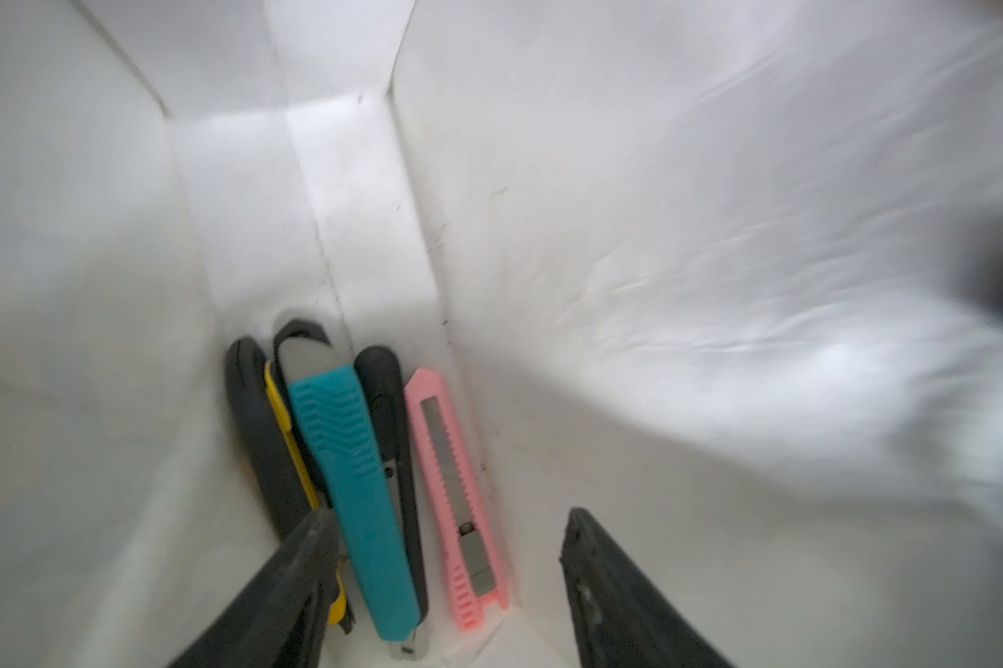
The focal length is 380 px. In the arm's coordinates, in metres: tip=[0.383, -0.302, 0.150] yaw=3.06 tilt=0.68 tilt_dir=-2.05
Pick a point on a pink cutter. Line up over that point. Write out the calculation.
Pink cutter: at (473, 563)
Spot straight below the gripper: (389, 452)
Error right in the image ≈ 0.052 m
Error up in the image ≈ -0.063 m
Image right, in the arm's axes = (cos(yaw), sin(yaw)) = (cos(3.06), sin(3.06)) = (-0.997, 0.082)
Image up, in the arm's axes = (-sin(yaw), cos(yaw)) = (-0.082, -0.997)
Move = error right · image right + error up · image up = 0.052 · (-0.997, 0.082) + (-0.063) · (-0.082, -0.997) = (-0.047, 0.067) m
Goal = tip + move = (0.383, -0.302) + (-0.047, 0.067) = (0.336, -0.235) m
Length of the move = √((-0.047)² + 0.067²) = 0.082 m
Lined up before moving (within 0.02 m)? 0.082 ≥ 0.02, so no
